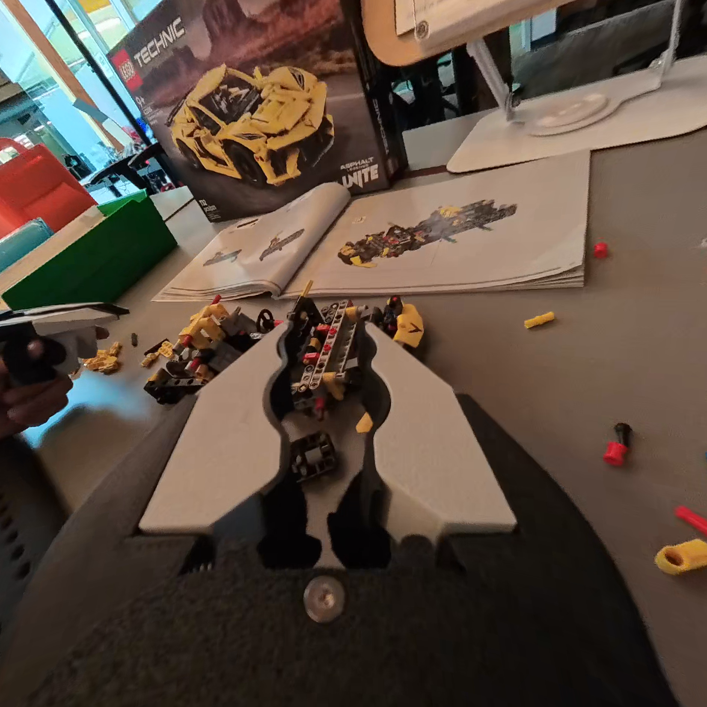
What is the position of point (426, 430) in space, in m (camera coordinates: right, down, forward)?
(0.017, 0.019, 0.084)

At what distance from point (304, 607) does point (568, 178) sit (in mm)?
382

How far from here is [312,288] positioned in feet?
1.126

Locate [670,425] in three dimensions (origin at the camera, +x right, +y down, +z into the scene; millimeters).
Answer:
(140, 32, 162)

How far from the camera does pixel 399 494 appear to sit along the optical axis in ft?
0.224

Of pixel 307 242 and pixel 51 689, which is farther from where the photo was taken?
pixel 307 242

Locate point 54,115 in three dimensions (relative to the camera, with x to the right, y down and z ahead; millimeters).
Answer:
(-4185, -3299, 4603)

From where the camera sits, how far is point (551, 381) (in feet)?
0.644

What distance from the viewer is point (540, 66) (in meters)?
2.563

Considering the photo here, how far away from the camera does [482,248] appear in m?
0.295

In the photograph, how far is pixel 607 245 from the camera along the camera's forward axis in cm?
24.3

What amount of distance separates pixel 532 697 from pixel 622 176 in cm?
37.0

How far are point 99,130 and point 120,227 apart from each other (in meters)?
5.272

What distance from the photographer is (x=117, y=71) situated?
1.619 ft

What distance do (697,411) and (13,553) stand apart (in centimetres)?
40.7

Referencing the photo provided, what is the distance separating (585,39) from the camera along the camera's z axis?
2562 millimetres

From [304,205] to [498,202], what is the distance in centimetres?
23.8

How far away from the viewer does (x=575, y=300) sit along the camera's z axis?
0.228m

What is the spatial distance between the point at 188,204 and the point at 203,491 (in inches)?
37.32
